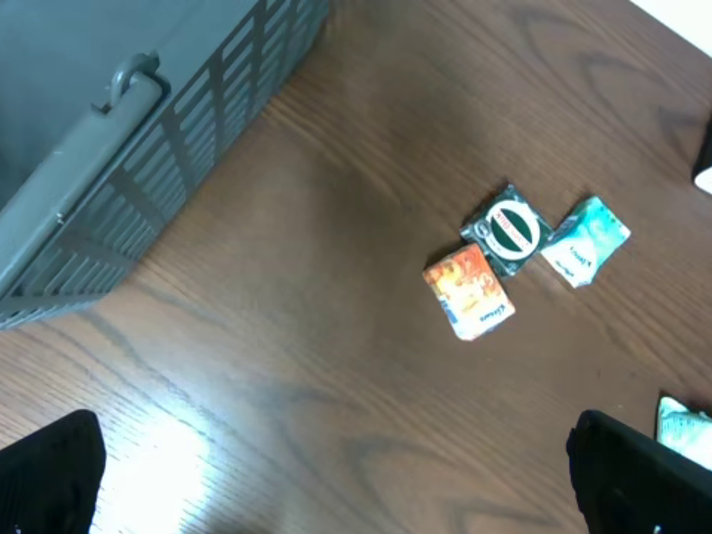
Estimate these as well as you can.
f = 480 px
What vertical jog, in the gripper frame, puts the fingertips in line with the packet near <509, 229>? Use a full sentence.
The gripper's vertical error to the packet near <509, 229>, expressed in its own frame, is 9.3 centimetres down.
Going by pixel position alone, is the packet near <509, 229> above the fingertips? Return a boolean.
True.
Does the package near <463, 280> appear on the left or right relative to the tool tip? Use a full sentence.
With respect to the fingers, the package near <463, 280> is located on the right.
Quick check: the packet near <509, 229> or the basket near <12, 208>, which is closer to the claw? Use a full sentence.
Of the packet near <509, 229> and the basket near <12, 208>, the fingers are closer to the basket.
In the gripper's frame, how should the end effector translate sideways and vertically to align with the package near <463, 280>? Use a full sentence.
The sideways and vertical offset from the gripper's axis to the package near <463, 280> is 11.6 centimetres to the right and 12.6 centimetres down.
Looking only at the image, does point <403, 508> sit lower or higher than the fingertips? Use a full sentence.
In the image, point <403, 508> appears lower than the fingertips.
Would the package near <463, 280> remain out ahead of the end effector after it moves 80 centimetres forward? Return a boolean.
False
